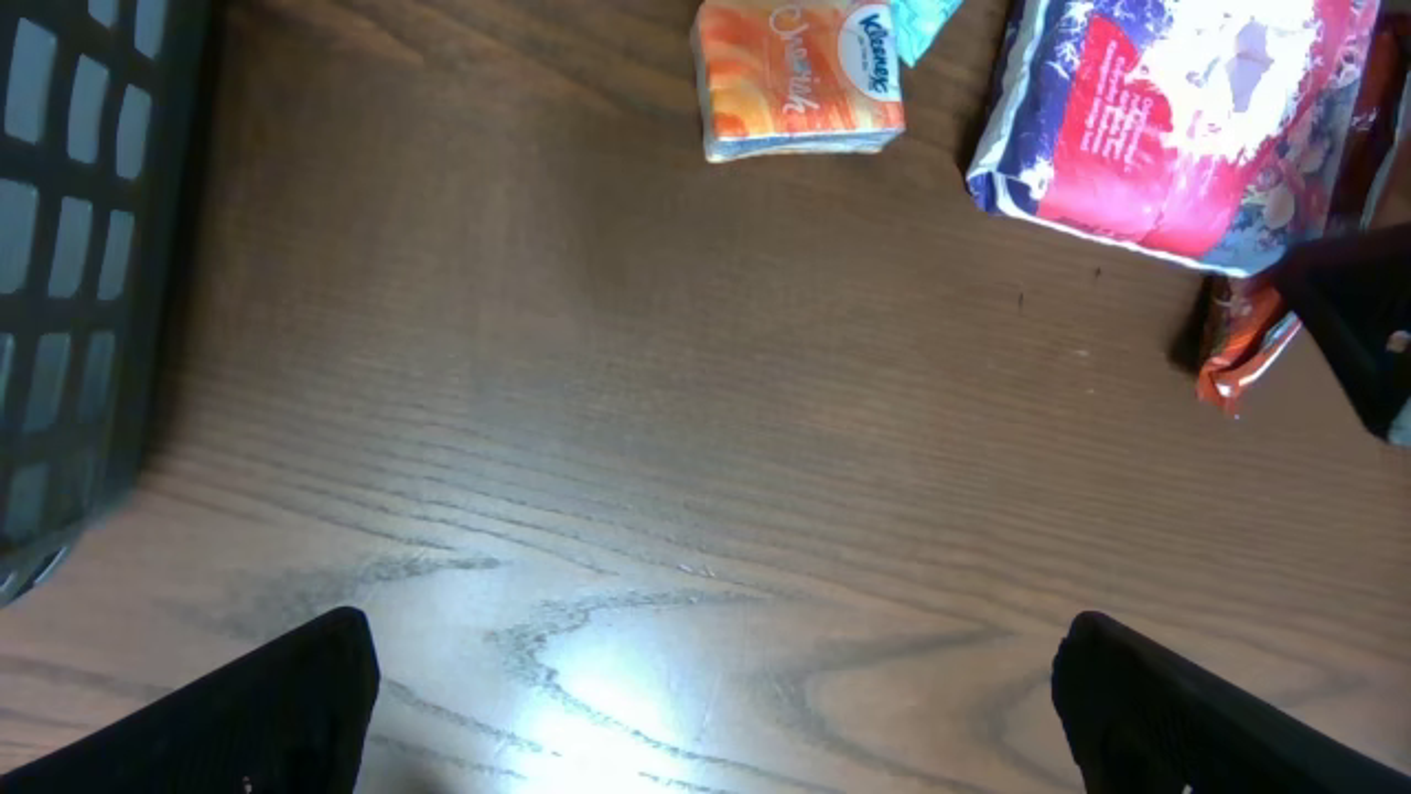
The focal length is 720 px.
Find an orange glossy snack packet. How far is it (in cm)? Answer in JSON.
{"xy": [796, 58], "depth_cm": 25.6}
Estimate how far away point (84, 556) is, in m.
0.27
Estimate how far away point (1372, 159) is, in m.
0.27
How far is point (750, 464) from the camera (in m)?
0.30
